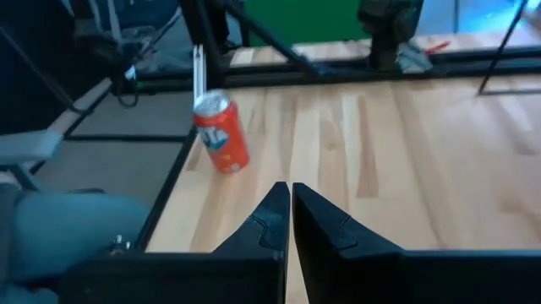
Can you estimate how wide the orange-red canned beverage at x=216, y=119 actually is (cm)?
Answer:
Something like 6.1 centimetres.
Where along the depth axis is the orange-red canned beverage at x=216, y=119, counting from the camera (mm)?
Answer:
Approximately 372 millimetres.
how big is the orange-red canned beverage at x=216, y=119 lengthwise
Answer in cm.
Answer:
I'd put the orange-red canned beverage at x=216, y=119 at 12.9 centimetres.
